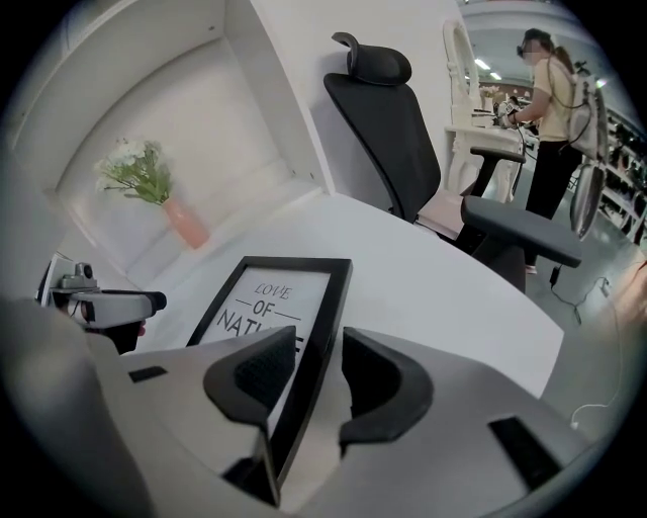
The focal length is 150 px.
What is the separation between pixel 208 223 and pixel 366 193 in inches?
23.44

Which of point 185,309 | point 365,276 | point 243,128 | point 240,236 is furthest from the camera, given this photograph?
point 243,128

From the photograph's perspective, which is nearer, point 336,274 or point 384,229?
point 336,274

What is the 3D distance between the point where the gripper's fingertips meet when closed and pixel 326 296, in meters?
0.03

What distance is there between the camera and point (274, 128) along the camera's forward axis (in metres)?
0.32

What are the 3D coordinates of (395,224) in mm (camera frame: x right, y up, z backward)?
(89, 39, -174)

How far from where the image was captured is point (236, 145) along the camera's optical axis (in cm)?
33.4

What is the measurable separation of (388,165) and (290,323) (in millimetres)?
424

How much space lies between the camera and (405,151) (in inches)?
15.59

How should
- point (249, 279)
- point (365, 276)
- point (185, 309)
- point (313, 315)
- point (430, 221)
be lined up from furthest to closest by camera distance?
point (430, 221)
point (185, 309)
point (249, 279)
point (365, 276)
point (313, 315)

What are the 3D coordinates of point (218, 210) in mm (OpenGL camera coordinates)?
(-307, 133, -392)

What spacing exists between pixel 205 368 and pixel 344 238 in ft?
0.57

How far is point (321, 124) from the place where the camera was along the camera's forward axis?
0.40 metres

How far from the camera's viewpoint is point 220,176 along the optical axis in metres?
0.36

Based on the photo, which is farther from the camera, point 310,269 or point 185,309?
point 185,309

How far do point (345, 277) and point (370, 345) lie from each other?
0.214 feet

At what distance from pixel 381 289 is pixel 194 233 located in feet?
1.28

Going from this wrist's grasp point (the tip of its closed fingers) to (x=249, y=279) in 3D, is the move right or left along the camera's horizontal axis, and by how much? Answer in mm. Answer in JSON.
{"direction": "left", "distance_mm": 82}

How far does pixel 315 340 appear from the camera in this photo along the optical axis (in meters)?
0.10

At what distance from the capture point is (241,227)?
293 mm

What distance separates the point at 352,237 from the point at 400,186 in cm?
32.6

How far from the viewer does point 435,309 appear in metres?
0.10

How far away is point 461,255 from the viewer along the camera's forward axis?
11.7cm

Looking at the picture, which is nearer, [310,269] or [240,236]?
[310,269]

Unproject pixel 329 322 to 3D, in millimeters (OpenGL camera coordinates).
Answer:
(5, -51, -111)

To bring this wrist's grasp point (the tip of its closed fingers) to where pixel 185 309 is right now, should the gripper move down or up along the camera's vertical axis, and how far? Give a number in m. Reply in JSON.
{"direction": "down", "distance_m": 0.035}

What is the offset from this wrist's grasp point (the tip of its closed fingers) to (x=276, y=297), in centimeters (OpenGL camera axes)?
(-3.8, 1.2, -3.7)
